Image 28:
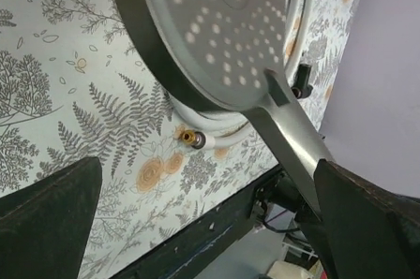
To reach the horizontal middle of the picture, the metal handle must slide left.
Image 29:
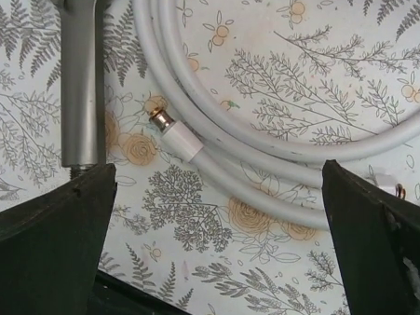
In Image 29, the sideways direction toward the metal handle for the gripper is left.
